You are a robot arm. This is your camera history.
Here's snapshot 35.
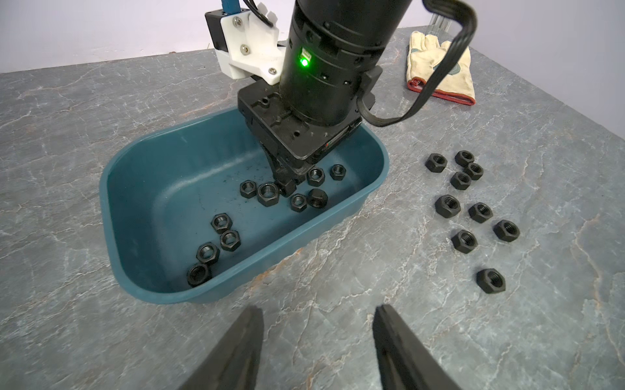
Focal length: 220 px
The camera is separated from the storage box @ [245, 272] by 16.3 centimeters.
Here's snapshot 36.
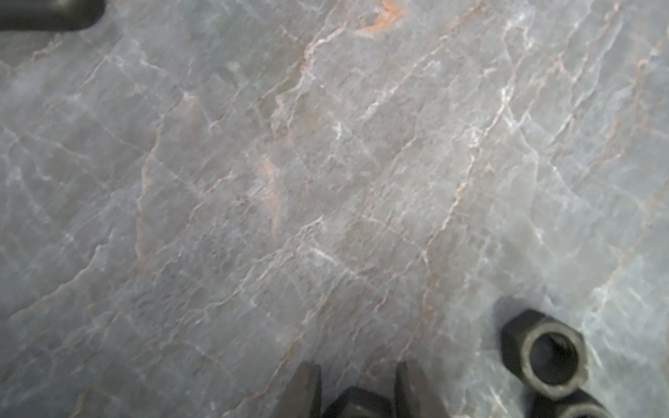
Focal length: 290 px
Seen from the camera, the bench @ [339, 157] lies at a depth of 10.7 centimeters.
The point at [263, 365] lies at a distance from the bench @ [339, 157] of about 7.3 centimeters.
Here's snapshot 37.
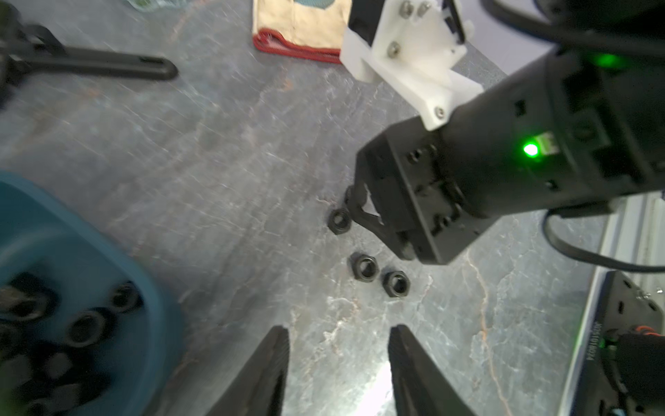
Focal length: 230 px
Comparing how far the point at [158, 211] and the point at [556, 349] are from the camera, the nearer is the point at [158, 211].
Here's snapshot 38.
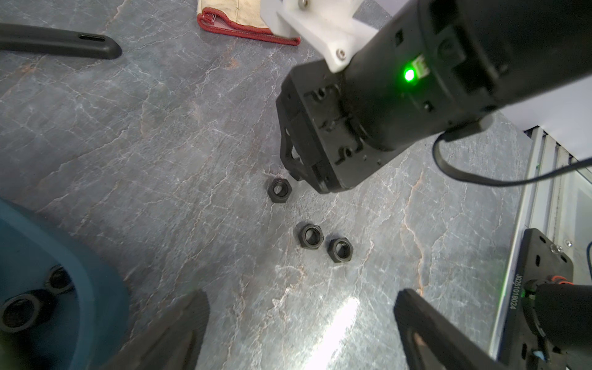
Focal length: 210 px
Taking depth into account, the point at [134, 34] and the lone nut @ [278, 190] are 22.8 centimeters apart.
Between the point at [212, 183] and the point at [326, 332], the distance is 16.2 centimeters.
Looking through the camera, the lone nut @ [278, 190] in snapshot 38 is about 21.0 centimeters away.
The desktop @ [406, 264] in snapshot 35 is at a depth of 23.2 centimeters.
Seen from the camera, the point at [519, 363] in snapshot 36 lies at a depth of 8.5 centimeters.
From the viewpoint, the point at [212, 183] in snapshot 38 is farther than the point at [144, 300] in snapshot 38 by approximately 4.1 centimeters.
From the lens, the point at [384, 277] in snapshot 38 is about 21.0 centimeters away.
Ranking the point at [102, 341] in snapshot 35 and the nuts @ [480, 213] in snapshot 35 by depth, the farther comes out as the nuts @ [480, 213] in snapshot 35.
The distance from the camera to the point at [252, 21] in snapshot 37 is 29.2 centimeters.
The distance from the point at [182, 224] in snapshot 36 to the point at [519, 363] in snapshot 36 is 12.1 centimeters.
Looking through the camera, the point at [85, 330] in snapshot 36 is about 10.9 centimeters away.
